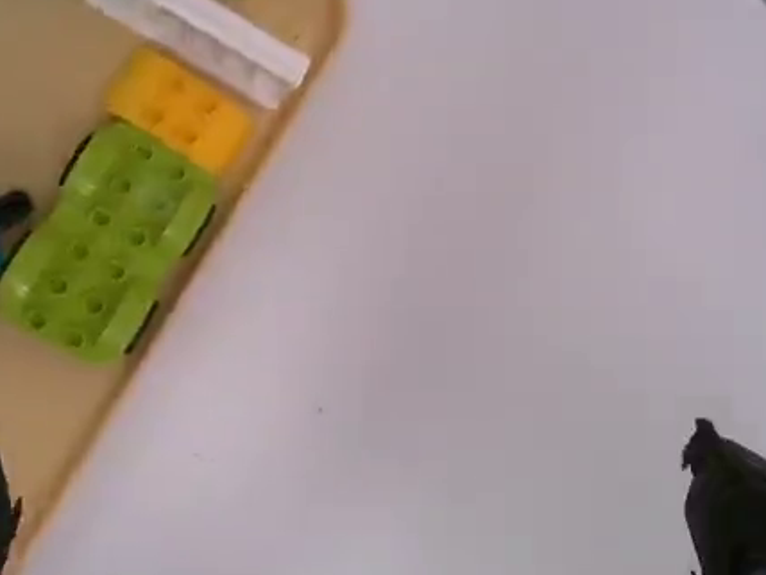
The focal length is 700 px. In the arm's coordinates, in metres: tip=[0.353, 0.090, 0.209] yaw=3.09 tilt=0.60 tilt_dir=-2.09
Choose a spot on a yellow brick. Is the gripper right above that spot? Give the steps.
Yellow brick: at (178, 108)
Spot straight below the gripper: (200, 336)
Offset right in the picture ~ -0.013 m
Offset up in the picture ~ 0.101 m
Picture right, in the arm's axes = (cos(yaw), sin(yaw)) = (cos(3.09), sin(3.09)) = (-0.999, 0.052)
Picture up, in the arm's axes = (-sin(yaw), cos(yaw)) = (-0.052, -0.999)
Move = offset right * picture right + offset up * picture up = -0.013 * (-0.999, 0.052) + 0.101 * (-0.052, -0.999) = (0.008, -0.102) m
Target = tip + move = (0.353, 0.090) + (0.008, -0.102) = (0.361, -0.012) m
Distance to move = sqrt(0.008**2 + (-0.102)**2) = 0.102 m
Lined up (within 0.02 m)? 0.102 >= 0.02, so no
